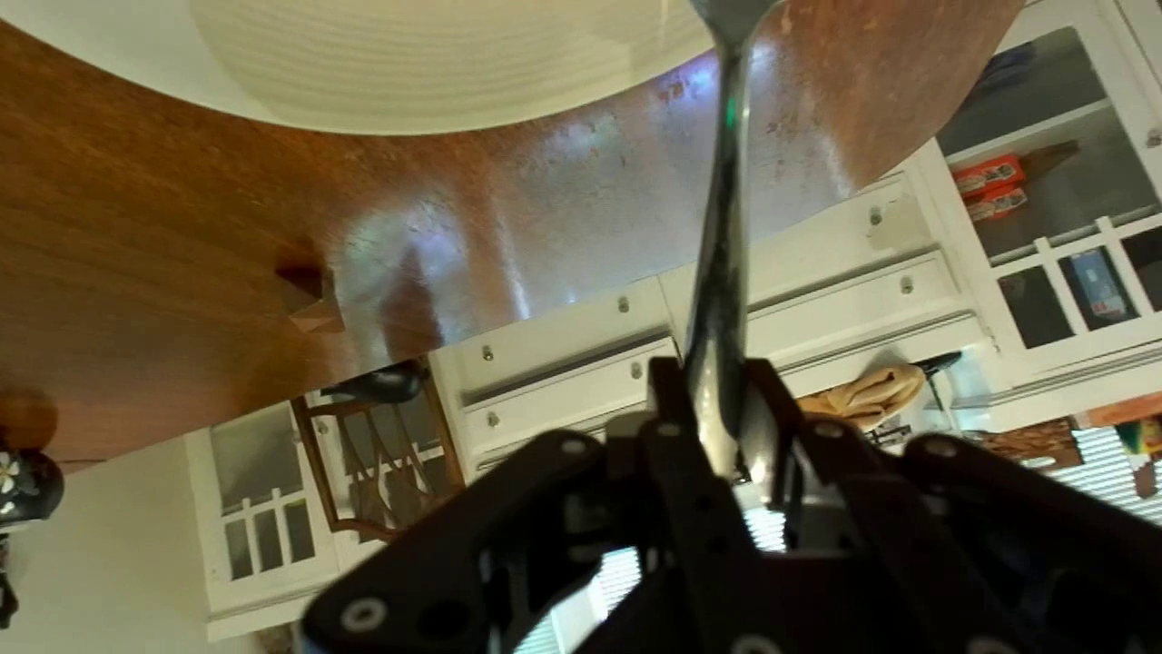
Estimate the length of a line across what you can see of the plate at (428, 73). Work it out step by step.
Real span ≈ 15.3 cm
Edge pixels: (98, 67), (672, 67)
Apparent span = 672 - 98 = 574 px
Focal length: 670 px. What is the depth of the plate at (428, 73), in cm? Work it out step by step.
Depth = focal length * real span / apparent span = 670 * 15.3 / 574 = 17.9 cm
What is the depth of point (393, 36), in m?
0.185
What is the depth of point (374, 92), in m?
0.192
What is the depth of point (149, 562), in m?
1.763
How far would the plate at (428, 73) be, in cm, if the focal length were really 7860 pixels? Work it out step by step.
Depth = focal length * real span / apparent span = 7860 * 15.3 / 574 = 209.5 cm
